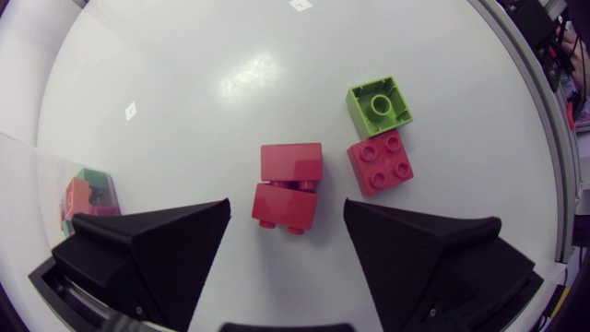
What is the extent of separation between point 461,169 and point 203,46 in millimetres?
242

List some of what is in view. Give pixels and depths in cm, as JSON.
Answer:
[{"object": "green brick", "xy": [378, 104], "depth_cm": 12.1}]

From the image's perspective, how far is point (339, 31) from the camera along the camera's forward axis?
0.486ft

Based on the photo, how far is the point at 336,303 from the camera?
0.118 m

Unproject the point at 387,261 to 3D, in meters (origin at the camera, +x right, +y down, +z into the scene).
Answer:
(0.038, 0.041, 0.063)

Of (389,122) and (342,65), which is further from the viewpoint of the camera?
(342,65)

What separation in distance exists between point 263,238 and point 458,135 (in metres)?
0.168

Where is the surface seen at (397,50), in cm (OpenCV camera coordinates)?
(9.1, -8.2, 13.9)

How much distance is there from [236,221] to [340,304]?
0.324 ft

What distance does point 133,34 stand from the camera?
0.191 metres

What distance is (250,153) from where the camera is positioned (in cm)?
14.3

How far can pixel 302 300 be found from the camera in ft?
0.401

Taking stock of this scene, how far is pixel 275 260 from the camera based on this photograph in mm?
130

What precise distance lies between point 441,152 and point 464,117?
4.2 centimetres

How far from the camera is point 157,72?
6.64 inches

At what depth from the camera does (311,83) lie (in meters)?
0.144

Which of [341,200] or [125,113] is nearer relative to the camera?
[341,200]
